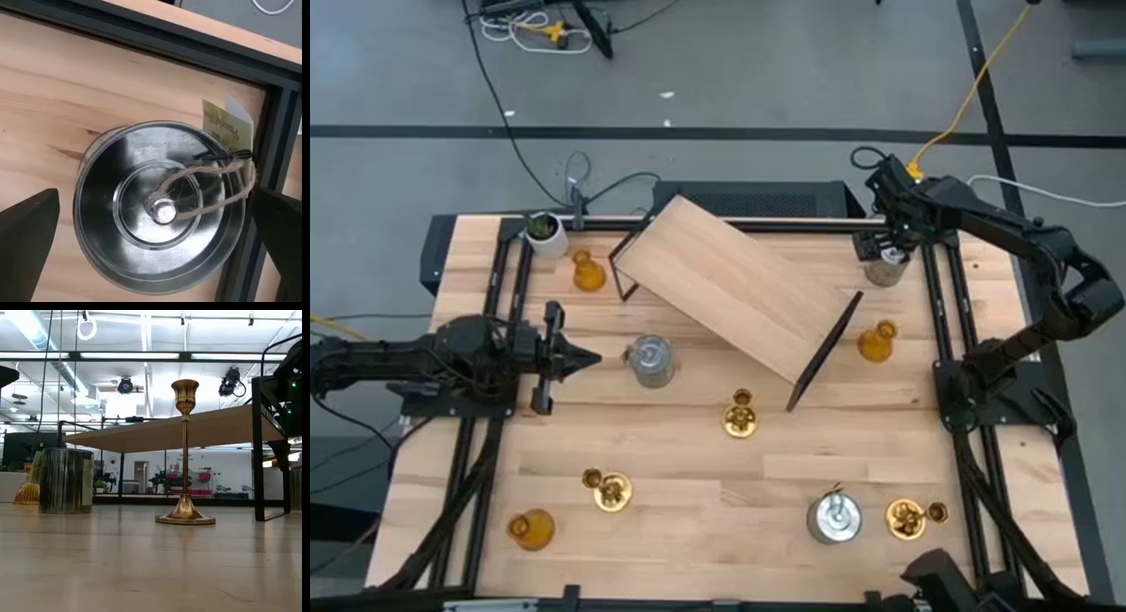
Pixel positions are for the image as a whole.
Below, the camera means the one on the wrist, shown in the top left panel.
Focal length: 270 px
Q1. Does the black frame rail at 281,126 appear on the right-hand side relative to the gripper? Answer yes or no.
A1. Yes.

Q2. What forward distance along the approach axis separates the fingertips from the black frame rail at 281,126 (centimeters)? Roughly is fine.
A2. Approximately 10 centimeters.

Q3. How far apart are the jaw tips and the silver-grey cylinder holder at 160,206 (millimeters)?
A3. It measures 6 millimeters.

